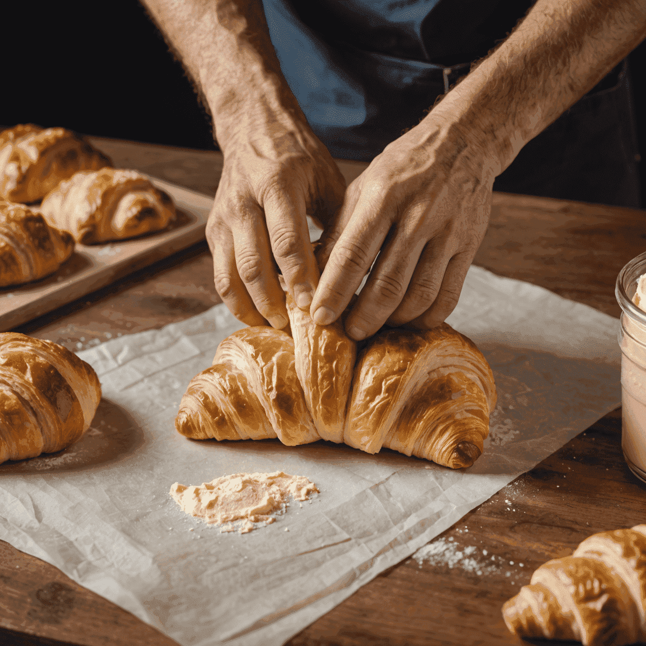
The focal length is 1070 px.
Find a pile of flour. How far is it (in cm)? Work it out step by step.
Position in the image: (242, 498)
Endpoints: (179, 504), (317, 489)
Apparent span = √((317 - 179)² + (504 - 489)²) = 139 px
Actual span ≈ 7.1 cm
Depth = focal length · actual span / apparent span = 1070 · 7.1 / 139 = 54.7 cm
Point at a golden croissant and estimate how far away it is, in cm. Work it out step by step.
Position in the image: (345, 390)
Endpoints: (190, 382), (495, 398)
Apparent span = √((495 - 190)² + (398 - 382)²) = 305 px
Actual span ≈ 16.4 cm
Depth = focal length · actual span / apparent span = 1070 · 16.4 / 305 = 57.5 cm
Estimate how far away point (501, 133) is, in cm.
59.8
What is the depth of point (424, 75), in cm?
77.7
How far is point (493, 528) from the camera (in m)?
0.526
